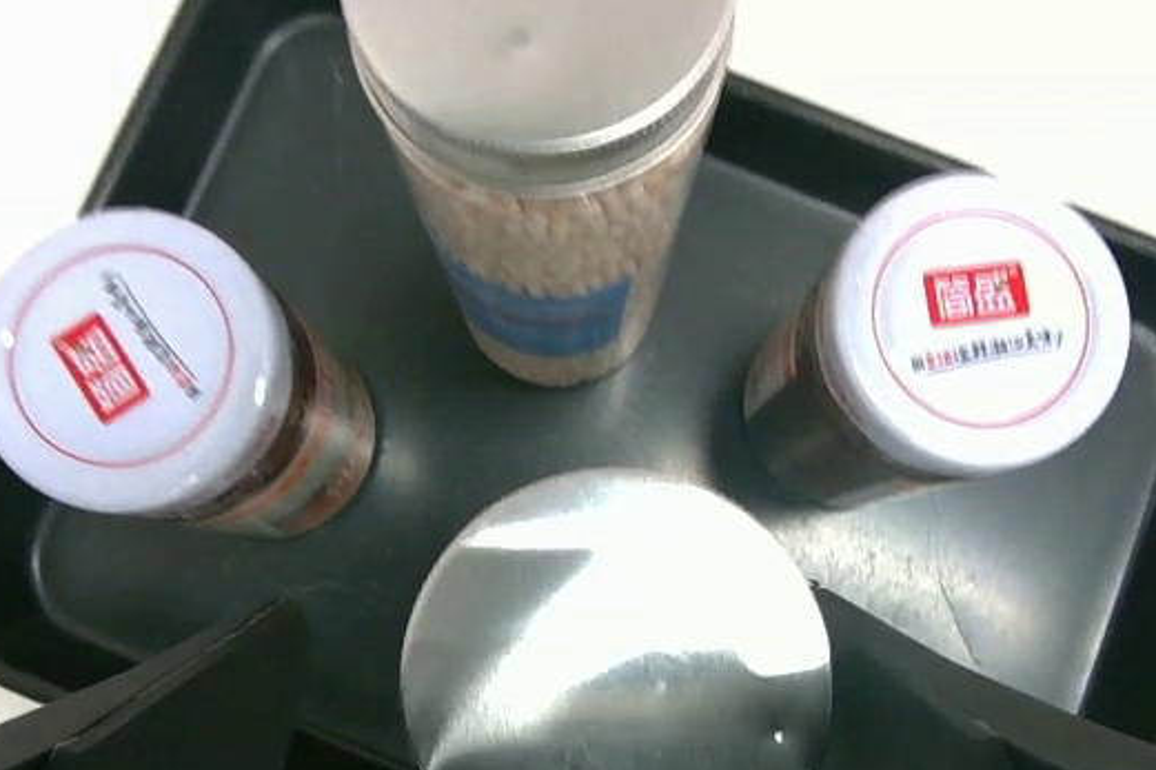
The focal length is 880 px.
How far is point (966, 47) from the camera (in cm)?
28.0
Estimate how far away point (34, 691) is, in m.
0.237
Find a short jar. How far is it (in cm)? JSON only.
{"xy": [151, 385], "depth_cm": 17.0}
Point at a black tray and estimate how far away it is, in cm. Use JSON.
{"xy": [1072, 578], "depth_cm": 26.5}
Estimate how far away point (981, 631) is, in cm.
26.3
